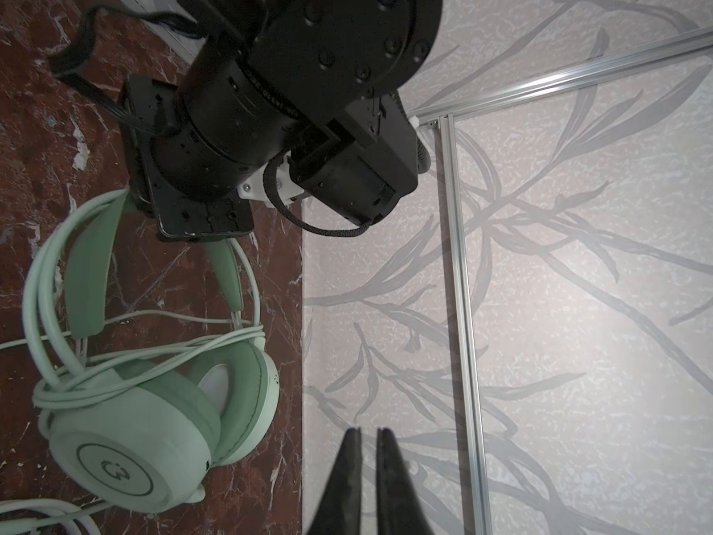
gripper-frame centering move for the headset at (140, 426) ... Left by 0.132 m; down by 0.071 m.
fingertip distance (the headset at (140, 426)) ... 0.162 m.
